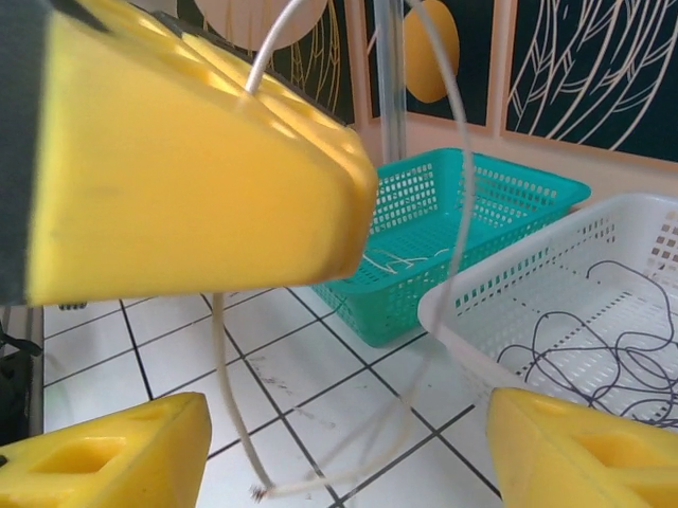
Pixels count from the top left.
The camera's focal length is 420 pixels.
1. How far from the camera would you say the spot at pixel column 464, row 455 is (millimetres)?
337
2. How far from the camera would you say the spot at pixel column 153, row 32 is (millimetres)?
69
3. How far from the camera would you say the spot at pixel column 339, row 50 is (millimetres)?
806
4. How far from the camera would you say the spot at pixel column 57, row 313 is (millimetres)?
582
5. How far from the camera would you say the spot at pixel column 281, row 303 is (millimetres)?
544
6. How far from the camera would you say the spot at pixel column 459, row 227 is (millimetres)?
657
7. What is the Euclidean distance between the spot at pixel column 57, row 313 and the spot at pixel column 40, row 471 (millimetres)?
627
8. what is distance of the spot at pixel column 40, row 471 to the camera
Use millimetres.
62
